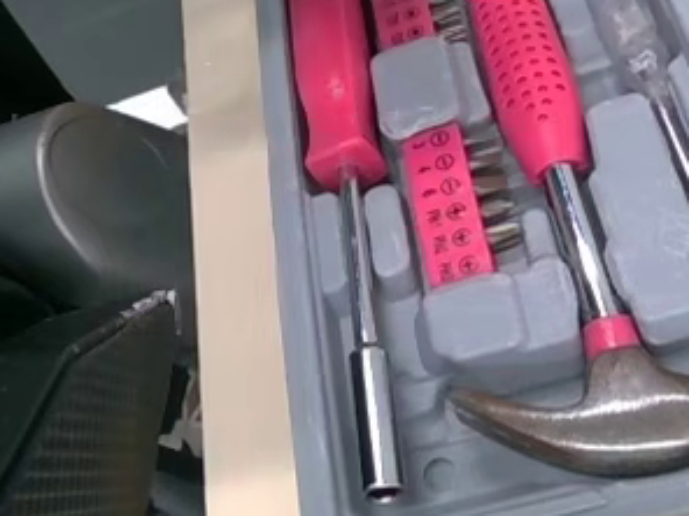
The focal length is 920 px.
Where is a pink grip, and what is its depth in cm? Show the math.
Position in the image: (534, 96)
Endpoints: (482, 49), (555, 27)
Apparent size = sqrt((555 - 482)^2 + (49 - 27)^2) = 76 px
Real size ≈ 2.0 cm
Depth = focal length * real size / apparent size = 920 * 2.0 / 76 = 24.2 cm
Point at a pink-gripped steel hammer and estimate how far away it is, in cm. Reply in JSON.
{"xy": [643, 421], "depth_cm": 18.9}
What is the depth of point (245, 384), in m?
0.232
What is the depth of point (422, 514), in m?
0.195
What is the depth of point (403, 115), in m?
0.241
